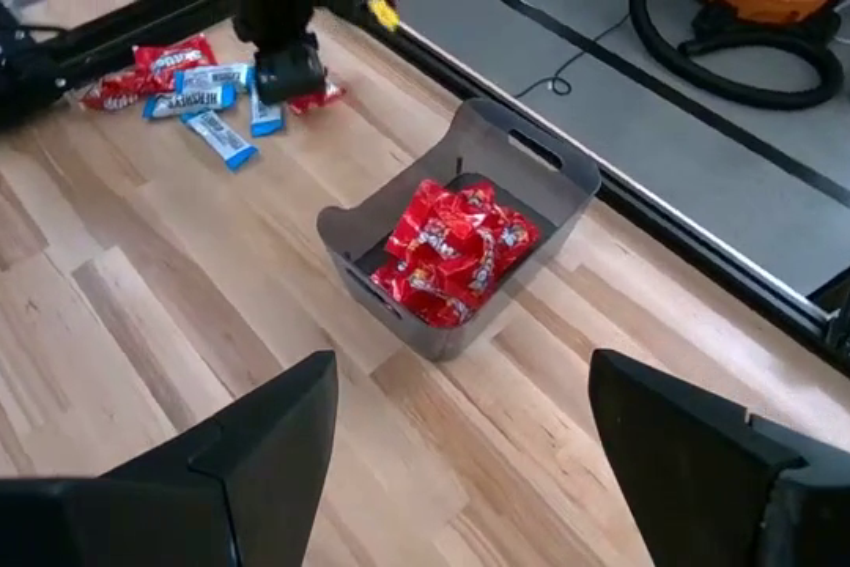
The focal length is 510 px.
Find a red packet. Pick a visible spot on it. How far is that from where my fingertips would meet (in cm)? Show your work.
Where the fingertips would meet: at (471, 370), depth ≈ 10.9 cm
Red packet: at (183, 55), depth ≈ 57.5 cm
Forward = object depth - fingertip depth = 57.5 - 10.9 = 46.6 cm
Right of the fingertips ≈ -28.1 cm
Down from the fingertips ≈ -27.6 cm
Straight-line distance = √(forward² + right² + down²) = √(46.6² + (-28.1)² + (-27.6)²) = 61.0 cm
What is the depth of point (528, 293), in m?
0.436
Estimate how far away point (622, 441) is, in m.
0.092
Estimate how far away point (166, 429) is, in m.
0.376
